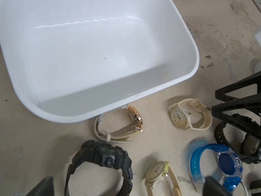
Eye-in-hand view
Give the straight-line distance between the chunky black watch near column 100, row 182 and the tool tip. No need to be exact. Answer in a sentence. Answer: The distance from the fingertips to the chunky black watch near column 100, row 182 is 12 cm.
